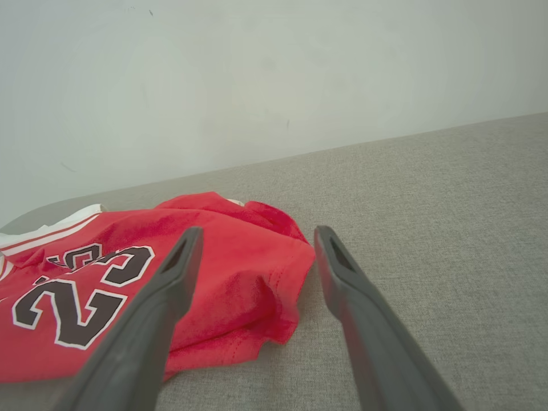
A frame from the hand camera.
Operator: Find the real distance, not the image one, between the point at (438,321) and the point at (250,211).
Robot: 5.9 inches
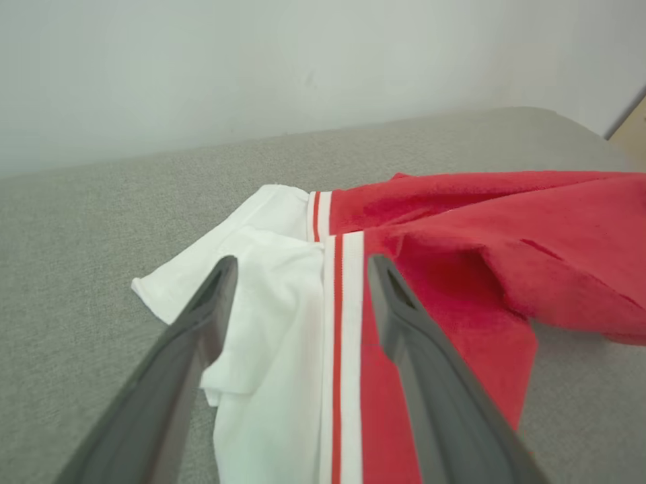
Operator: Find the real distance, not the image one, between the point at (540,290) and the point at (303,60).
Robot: 16.1 inches
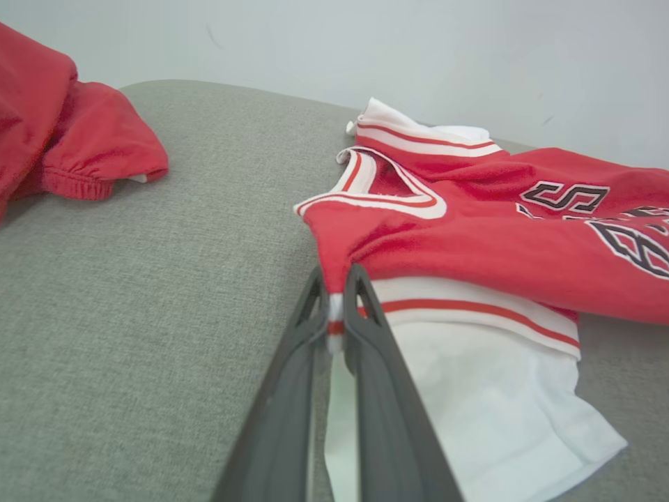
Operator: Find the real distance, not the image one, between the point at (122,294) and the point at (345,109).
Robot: 11.5 inches
